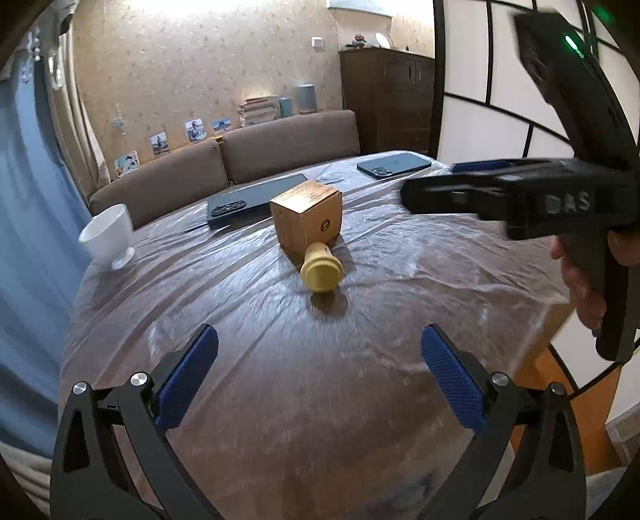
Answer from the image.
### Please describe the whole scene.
A table with a shiny cover holds a wooden block, a small yellow object, a white cup and two dark phone-like devices. A brown sofa, a dark wooden cabinet and a blue curtain are around it. Black gripper jaws with blue pads reach in from the bottom, and a hand holds another black gripper device on the right.

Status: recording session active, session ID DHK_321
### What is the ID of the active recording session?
The session ID is DHK_321.

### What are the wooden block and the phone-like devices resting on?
They are on a table with a shiny, wrinkled covering.

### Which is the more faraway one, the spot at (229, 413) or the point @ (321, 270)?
the point @ (321, 270)

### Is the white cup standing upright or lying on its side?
The white cup is standing upright.

